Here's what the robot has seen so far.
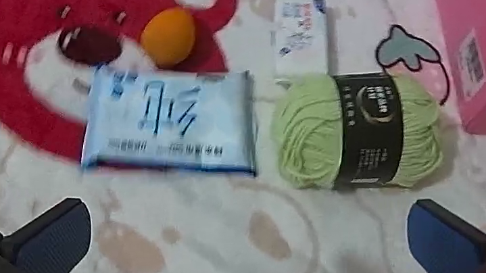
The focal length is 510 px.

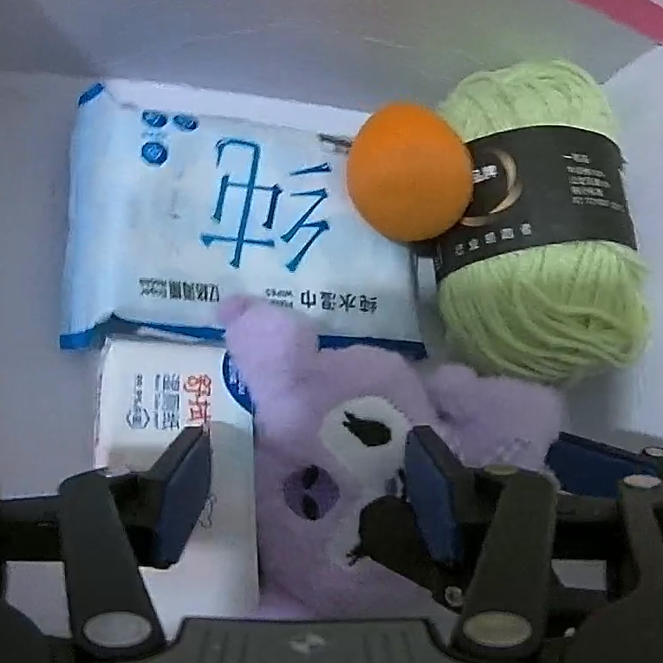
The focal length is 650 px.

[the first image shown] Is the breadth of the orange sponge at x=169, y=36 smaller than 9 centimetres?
yep

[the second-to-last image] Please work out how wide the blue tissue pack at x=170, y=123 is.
7.1 centimetres

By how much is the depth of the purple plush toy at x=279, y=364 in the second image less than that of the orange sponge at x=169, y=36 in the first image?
21.1 centimetres

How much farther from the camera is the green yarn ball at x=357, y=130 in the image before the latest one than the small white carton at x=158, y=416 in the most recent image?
14.7 centimetres

